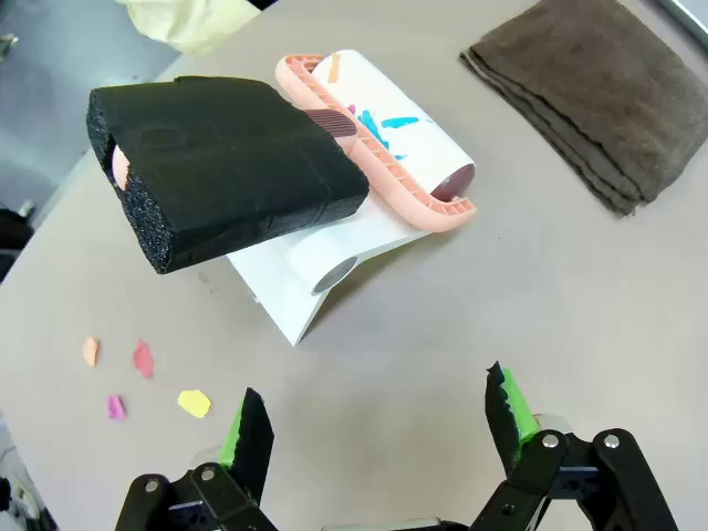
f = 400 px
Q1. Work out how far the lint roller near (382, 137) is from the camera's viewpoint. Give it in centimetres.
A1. 19 centimetres

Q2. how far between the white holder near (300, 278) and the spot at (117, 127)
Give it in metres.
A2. 0.09 metres

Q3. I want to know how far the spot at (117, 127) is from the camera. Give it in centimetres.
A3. 10 centimetres

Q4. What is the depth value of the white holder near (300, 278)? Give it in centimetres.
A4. 16 centimetres

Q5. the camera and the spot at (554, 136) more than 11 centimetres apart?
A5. yes

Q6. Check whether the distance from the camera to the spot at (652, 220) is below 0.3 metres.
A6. yes

